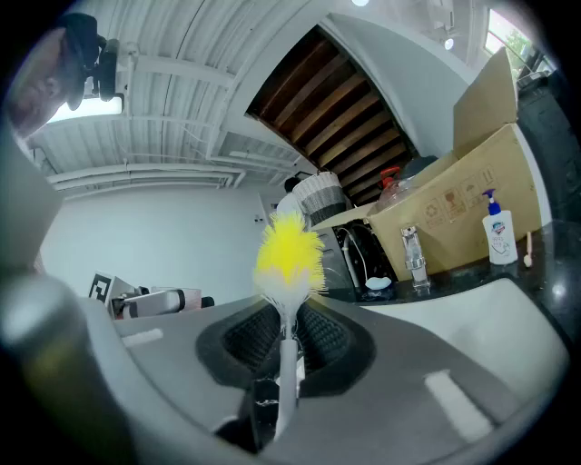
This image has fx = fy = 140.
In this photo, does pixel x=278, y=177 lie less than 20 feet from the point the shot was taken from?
yes
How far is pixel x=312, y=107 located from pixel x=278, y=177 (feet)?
It comes to 5.7 feet.
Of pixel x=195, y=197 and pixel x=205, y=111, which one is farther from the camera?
Pixel x=195, y=197, by depth.
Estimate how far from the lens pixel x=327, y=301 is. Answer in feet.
Roughly 0.3 feet from the viewpoint.
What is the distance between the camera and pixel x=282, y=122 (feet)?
It's about 4.9 feet away.
